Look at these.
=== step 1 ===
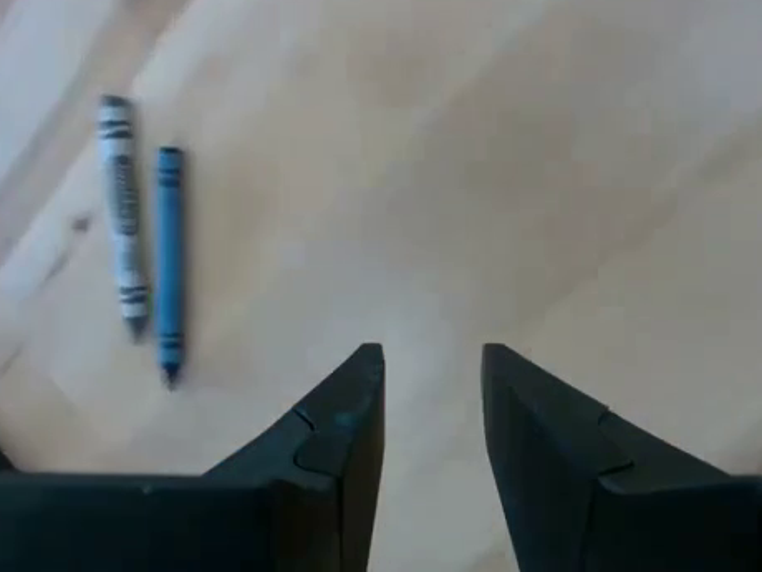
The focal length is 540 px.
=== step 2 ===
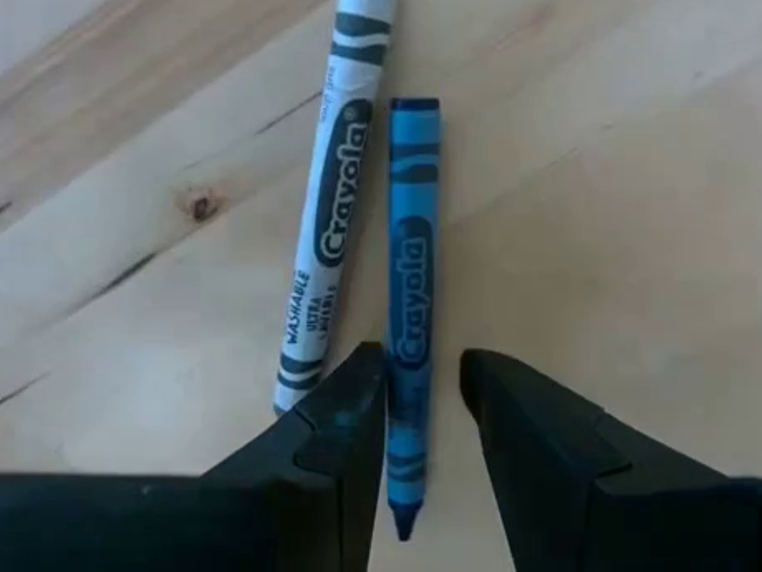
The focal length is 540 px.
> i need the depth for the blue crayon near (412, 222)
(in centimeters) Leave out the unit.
9.1
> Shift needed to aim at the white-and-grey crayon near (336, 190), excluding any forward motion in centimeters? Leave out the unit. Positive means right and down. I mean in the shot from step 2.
-1.9, -3.9
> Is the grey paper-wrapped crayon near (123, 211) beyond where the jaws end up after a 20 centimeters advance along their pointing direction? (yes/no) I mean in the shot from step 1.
No
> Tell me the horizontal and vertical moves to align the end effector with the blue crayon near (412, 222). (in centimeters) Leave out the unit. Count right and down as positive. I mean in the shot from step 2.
-0.6, -3.3
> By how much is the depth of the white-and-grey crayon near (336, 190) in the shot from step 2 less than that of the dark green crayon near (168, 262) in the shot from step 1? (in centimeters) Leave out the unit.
10.8
